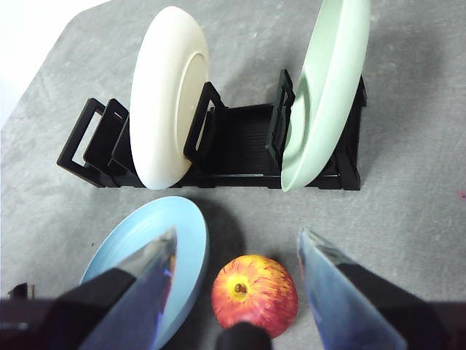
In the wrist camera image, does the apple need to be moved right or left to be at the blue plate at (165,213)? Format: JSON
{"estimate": "left"}
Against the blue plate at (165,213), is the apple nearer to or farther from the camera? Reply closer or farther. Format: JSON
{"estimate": "closer"}
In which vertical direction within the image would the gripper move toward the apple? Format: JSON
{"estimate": "down"}
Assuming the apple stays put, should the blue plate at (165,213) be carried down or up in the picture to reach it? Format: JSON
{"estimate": "down"}
